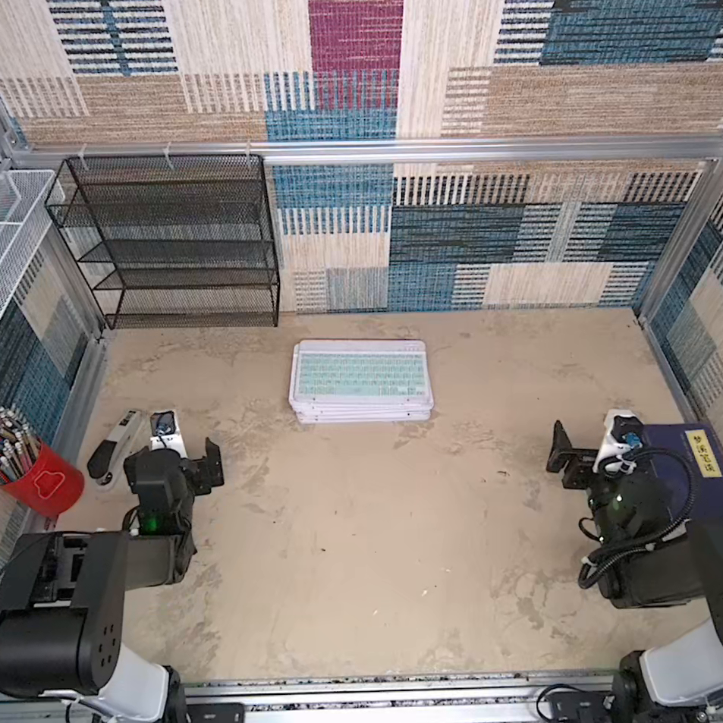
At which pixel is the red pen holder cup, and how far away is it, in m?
(51, 485), 0.898 m
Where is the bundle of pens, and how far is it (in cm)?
(1, 445), 83.3 cm
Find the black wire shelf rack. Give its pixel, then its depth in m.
(158, 240), 1.120 m
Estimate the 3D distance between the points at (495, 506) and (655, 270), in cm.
62.6
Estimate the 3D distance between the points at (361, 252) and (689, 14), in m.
0.631
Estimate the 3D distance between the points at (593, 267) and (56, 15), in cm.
103.4
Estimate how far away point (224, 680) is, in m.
0.814
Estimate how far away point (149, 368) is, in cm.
115.0
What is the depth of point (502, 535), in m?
0.928
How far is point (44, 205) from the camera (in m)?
0.867
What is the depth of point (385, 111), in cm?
92.7
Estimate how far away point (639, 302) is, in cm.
125.0
